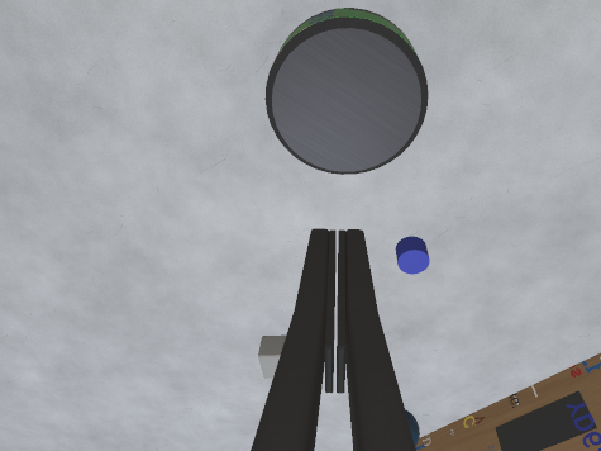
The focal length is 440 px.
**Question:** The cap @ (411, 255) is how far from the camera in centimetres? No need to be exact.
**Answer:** 30 cm

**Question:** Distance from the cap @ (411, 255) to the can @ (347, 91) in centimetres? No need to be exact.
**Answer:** 13 cm

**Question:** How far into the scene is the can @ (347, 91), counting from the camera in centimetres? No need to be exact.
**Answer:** 22 cm

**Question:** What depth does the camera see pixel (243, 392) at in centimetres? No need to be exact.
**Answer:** 44 cm

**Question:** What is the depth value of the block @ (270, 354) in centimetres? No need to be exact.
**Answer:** 37 cm

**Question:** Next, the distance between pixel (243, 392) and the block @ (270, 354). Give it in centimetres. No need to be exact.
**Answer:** 9 cm

